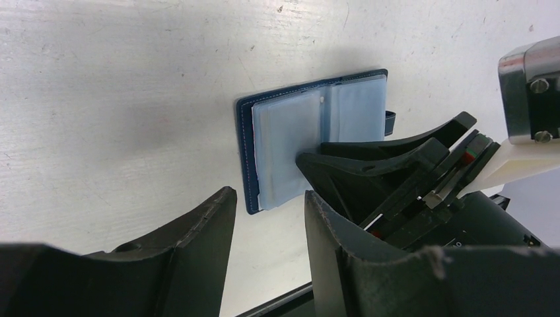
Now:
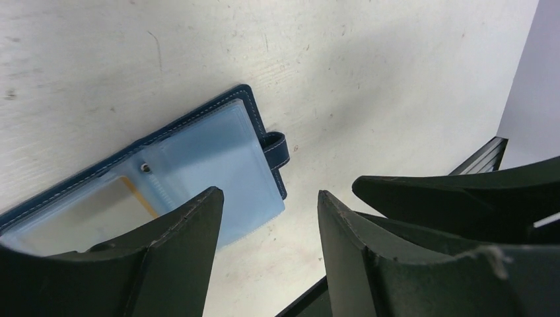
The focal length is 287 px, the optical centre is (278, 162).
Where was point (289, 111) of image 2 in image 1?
[398, 103]
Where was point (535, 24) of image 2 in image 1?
hidden
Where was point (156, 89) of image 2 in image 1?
[345, 51]
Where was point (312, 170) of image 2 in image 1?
hidden
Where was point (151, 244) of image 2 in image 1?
on the gripper
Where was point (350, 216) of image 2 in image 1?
on the gripper
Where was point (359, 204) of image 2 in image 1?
hidden
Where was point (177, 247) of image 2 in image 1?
on the gripper
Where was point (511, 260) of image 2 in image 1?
on the gripper
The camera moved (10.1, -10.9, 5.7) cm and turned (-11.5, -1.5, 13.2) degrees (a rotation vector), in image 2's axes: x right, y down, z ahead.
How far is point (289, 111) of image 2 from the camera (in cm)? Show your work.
Same point in image 1: (398, 103)
Lens distortion: small
With the camera's turn undone = (398, 103) rotated by (11.5, 1.5, -13.2) degrees = (391, 9)
Parallax in x = 391 - 289 = 102 px
Pixels from centre = 391 - 278 = 113 px
Depth = (focal length * move right - pixels from centre * move ahead) / parallax = (287 * 10.1 - 113 * 5.7) / 102 = (2898.7 - 644.1) / 102 = 2254.6 / 102 = 22.1 cm
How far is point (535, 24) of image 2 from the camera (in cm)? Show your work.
Same point in image 1: hidden, so can't triangulate
Estimated depth: about 46.2 cm
